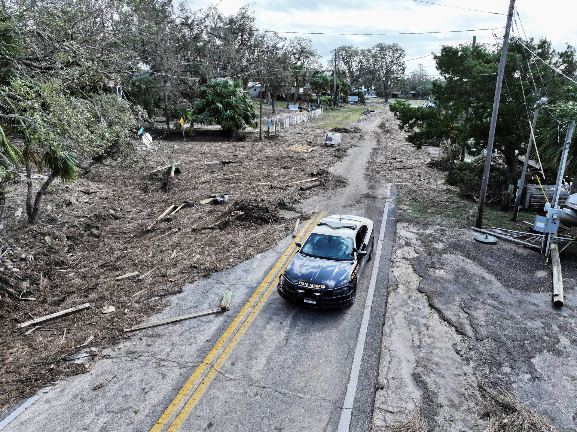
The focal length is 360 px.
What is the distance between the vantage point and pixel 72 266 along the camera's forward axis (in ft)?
35.7

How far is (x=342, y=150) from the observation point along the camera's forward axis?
29.3m

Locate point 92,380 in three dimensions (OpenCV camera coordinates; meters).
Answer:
(-3.39, 2.86, 6.20)

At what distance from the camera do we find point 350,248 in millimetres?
9227

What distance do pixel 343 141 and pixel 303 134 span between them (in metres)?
5.18

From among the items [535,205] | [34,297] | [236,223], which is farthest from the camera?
[535,205]

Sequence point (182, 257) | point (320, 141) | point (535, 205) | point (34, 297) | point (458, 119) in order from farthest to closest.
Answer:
point (320, 141), point (458, 119), point (535, 205), point (182, 257), point (34, 297)

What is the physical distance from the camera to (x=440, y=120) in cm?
1862

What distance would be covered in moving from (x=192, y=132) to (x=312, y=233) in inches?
1174

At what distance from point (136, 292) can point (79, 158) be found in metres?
5.30

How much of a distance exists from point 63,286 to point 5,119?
4.40 metres

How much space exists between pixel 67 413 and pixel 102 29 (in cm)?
1295

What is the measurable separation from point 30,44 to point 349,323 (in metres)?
10.3

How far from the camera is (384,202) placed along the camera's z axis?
17.2 meters

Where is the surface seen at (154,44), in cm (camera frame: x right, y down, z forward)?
(-1298, -1661, 3459)

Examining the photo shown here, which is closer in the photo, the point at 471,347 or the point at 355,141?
the point at 471,347

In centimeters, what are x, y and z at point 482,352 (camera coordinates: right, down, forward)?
(382, 269, 704)

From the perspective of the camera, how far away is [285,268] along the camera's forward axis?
1033cm

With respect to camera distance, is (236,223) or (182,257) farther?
(236,223)

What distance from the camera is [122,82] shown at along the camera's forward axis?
16.4 m

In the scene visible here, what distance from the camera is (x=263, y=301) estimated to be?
8.74 meters

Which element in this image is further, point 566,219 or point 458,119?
point 458,119

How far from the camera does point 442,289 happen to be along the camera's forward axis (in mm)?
9430
